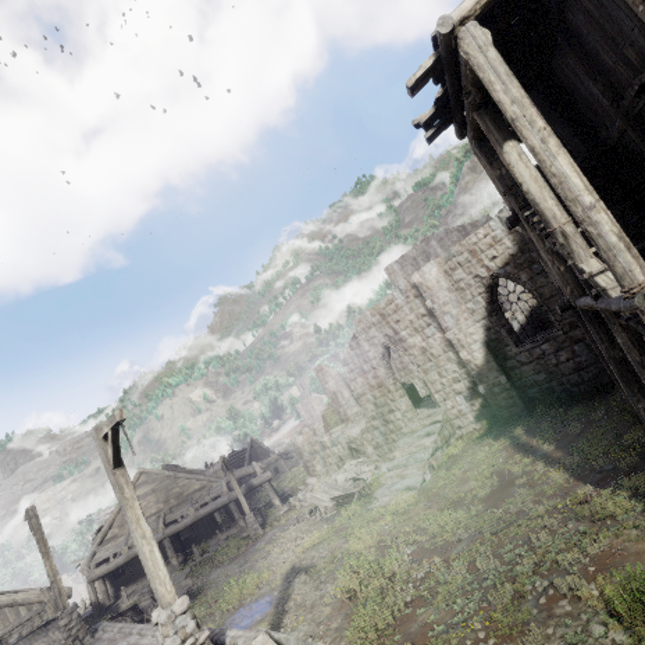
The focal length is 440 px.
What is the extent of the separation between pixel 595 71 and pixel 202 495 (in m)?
29.1

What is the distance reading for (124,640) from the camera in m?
12.8

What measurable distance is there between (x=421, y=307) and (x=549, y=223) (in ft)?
39.7

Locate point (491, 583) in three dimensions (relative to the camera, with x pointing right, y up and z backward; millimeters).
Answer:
(3295, -5084, -9083)

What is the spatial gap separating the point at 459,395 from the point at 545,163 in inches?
602

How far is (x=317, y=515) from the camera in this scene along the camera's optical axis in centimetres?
2256

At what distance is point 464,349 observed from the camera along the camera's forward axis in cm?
1974

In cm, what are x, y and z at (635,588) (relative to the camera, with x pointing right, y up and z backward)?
(451, -382, -676)

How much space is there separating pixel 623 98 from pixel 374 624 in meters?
11.7

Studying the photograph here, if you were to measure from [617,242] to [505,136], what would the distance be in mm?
3840

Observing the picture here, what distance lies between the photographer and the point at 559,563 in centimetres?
850

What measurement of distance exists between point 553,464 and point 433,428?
22.3ft

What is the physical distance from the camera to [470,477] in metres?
16.9

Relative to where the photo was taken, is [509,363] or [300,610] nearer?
[300,610]

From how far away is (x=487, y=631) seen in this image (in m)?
7.88

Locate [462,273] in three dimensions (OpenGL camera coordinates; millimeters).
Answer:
(6001, 2179, -19330)

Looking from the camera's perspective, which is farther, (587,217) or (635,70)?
(635,70)

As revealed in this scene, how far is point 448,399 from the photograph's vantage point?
21.3 metres

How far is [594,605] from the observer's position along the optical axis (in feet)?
23.1

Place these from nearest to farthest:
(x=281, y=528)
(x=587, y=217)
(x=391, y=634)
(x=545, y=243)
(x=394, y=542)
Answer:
(x=587, y=217) < (x=391, y=634) < (x=545, y=243) < (x=394, y=542) < (x=281, y=528)

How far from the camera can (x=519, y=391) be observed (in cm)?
1894

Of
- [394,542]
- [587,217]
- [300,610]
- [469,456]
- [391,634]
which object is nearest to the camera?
[587,217]

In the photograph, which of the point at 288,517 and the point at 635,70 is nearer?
the point at 635,70
